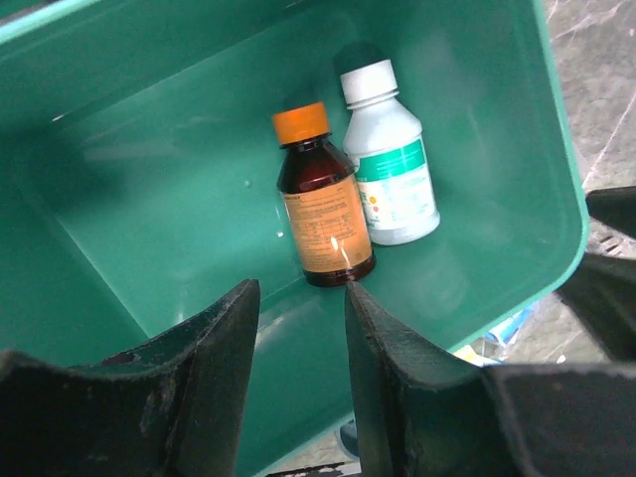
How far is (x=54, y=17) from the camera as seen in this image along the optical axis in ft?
0.297

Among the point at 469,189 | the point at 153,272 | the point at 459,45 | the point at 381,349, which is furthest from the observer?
the point at 153,272

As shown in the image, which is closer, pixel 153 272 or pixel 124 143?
pixel 124 143

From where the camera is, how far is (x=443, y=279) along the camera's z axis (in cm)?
19.2

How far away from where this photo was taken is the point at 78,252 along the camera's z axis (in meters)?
0.216

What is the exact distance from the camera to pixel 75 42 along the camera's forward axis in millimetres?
111

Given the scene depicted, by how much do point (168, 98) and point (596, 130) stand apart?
31.3 centimetres

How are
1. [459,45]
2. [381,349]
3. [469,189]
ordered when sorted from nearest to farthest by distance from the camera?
[381,349] < [459,45] < [469,189]

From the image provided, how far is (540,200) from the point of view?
16.6 centimetres

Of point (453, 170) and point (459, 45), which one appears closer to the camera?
point (459, 45)

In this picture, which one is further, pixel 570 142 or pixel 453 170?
pixel 453 170

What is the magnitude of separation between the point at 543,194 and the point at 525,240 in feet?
0.081

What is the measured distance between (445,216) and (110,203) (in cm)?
19.1

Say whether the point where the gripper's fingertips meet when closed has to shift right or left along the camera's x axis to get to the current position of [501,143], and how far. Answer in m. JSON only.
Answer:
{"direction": "right", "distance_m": 0.080}

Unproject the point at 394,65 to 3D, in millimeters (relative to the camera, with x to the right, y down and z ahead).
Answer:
(43, -99, 217)

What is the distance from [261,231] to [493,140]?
140 mm

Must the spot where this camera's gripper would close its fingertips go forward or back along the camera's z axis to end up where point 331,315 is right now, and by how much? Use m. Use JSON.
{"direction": "forward", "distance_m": 0.068}

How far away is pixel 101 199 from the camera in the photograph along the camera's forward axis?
0.215m

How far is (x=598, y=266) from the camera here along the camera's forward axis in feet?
0.540

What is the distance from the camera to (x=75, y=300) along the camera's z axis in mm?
195

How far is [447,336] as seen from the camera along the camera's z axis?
0.533 feet

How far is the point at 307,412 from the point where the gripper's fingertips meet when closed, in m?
0.055

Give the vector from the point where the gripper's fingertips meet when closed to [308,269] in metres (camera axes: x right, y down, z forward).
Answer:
(-0.006, -0.002, 0.077)

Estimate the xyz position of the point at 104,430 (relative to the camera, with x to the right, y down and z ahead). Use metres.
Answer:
(-0.026, 0.023, 0.047)

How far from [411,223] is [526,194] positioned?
64 mm

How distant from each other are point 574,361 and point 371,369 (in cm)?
37.6

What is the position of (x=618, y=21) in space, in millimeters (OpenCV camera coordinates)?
(220, -160, 281)
